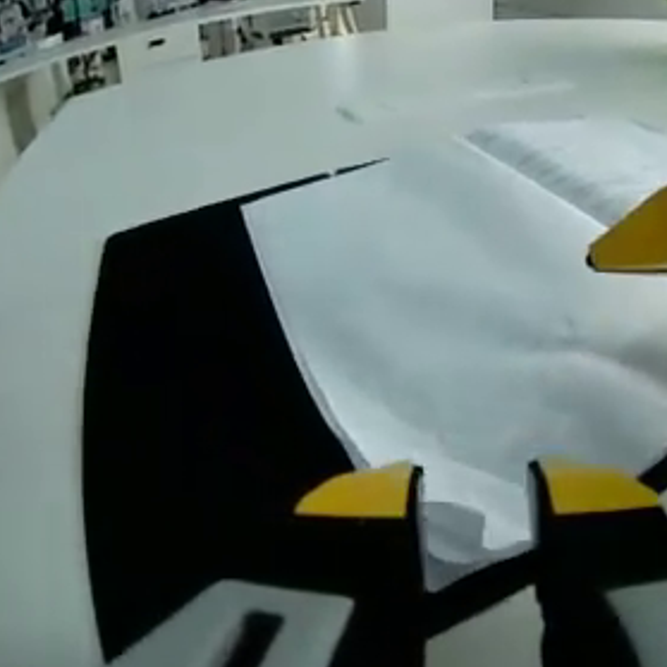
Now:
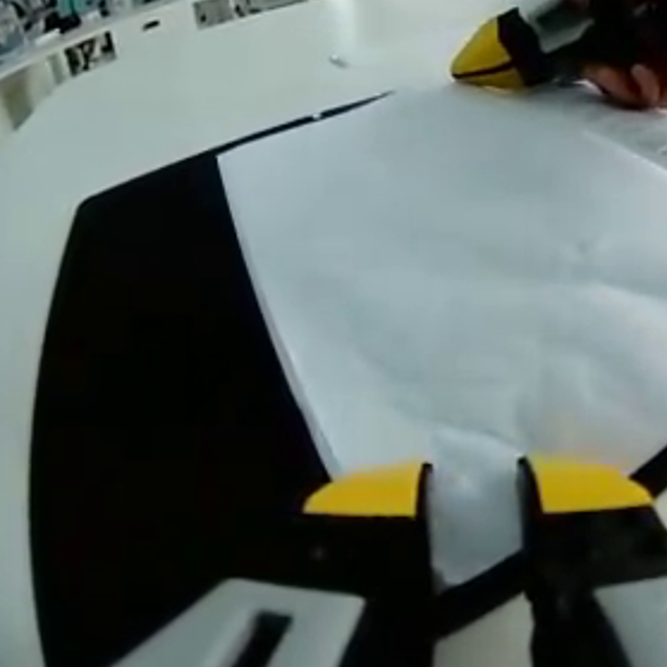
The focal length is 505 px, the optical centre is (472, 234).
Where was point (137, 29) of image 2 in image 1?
[142, 47]
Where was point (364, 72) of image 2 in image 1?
[374, 129]
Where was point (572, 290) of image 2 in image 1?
[557, 356]
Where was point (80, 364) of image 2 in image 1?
[123, 394]
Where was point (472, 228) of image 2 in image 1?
[474, 297]
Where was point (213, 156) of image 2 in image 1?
[237, 205]
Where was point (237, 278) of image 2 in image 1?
[269, 327]
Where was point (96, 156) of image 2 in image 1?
[116, 188]
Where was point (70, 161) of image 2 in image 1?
[89, 188]
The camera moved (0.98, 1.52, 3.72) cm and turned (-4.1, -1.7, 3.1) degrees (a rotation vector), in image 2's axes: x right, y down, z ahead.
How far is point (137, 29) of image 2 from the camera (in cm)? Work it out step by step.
Match in image 1: (142, 47)
Lens distortion: too large to triangulate
Depth ≈ 172.3 cm
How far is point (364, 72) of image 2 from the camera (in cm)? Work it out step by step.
Match in image 1: (374, 129)
Lens distortion: too large to triangulate
Depth ≈ 42.9 cm
